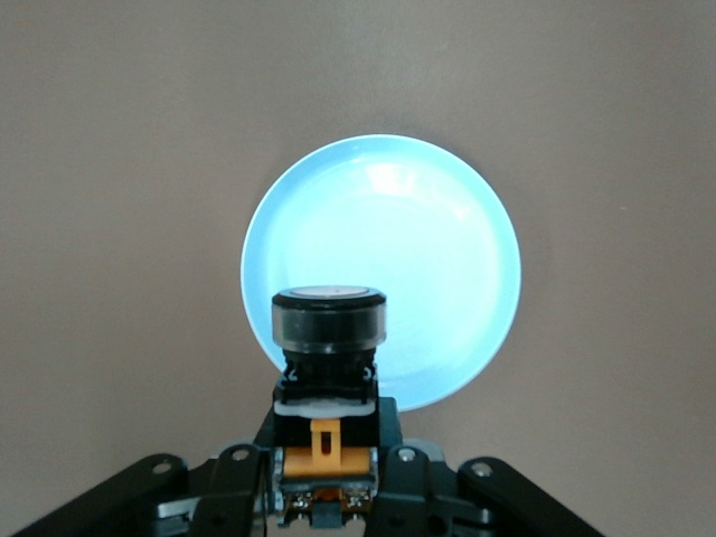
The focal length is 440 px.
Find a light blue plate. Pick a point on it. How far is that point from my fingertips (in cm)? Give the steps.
Where the fingertips would meet: pixel (334, 437), depth ≈ 16.4 cm
Light blue plate: pixel (386, 213), depth ≈ 29.9 cm
Ahead = object depth − fingertip depth = 29.9 − 16.4 = 13.5 cm
Right of the fingertips ≈ 2.7 cm
Down from the fingertips ≈ -10.4 cm
Distance = √(ahead² + right² + down²) = √(13.5² + 2.7² + (-10.4)²) = 17.3 cm
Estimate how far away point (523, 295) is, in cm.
30.8
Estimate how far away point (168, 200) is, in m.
0.31
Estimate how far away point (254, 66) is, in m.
0.29
